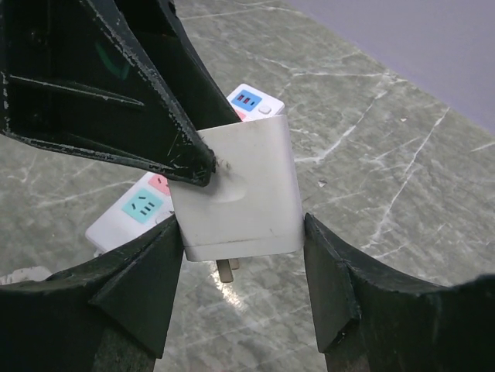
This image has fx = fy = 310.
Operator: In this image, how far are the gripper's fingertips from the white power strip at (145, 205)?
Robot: From the fingertips, the distance to the white power strip at (145, 205) comes to 221 millimeters.
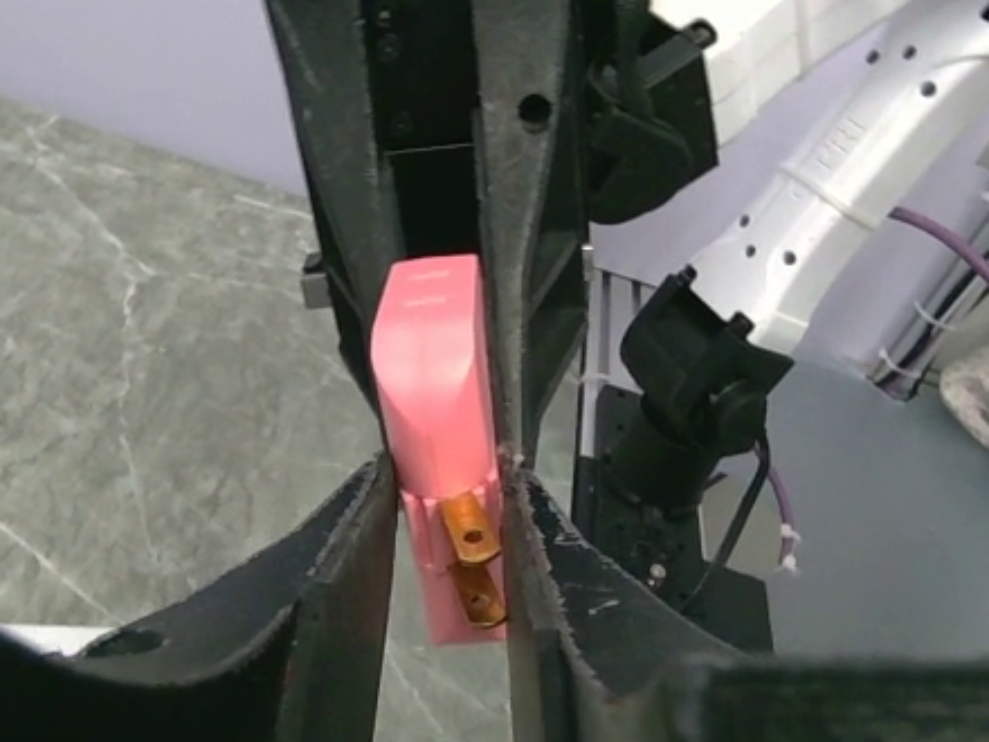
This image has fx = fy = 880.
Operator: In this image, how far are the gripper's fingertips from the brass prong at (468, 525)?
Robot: From the fingertips, the distance to the brass prong at (468, 525) comes to 10 millimeters.
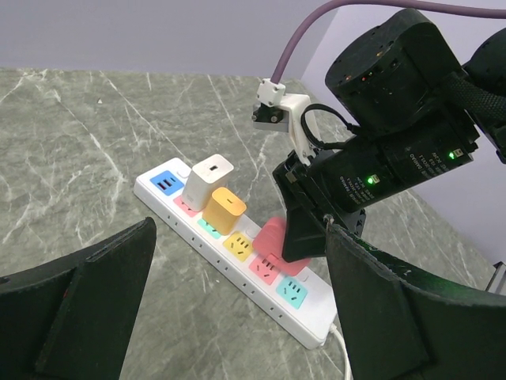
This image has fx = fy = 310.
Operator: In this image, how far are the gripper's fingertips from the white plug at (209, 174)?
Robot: From the fingertips, the distance to the white plug at (209, 174) comes to 225 millimeters.
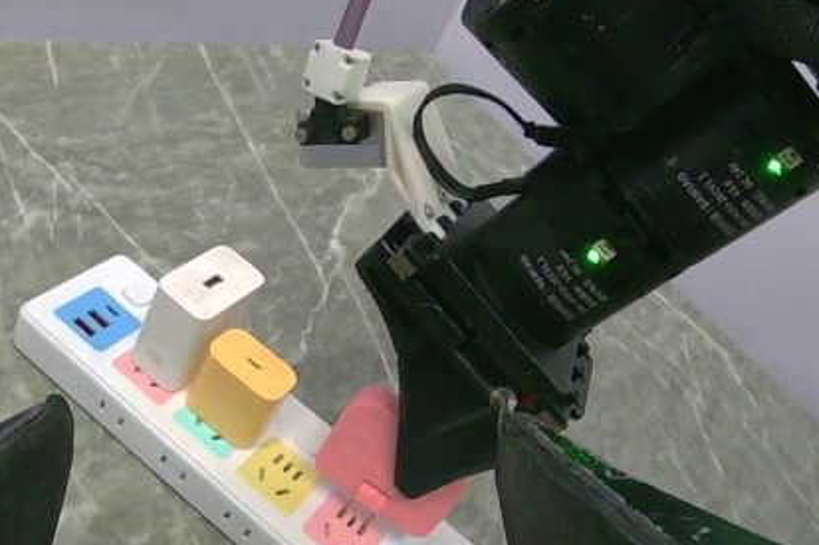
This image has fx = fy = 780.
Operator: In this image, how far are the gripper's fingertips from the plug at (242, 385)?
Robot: From the fingertips, the distance to the plug at (242, 385) comes to 217 millimeters.
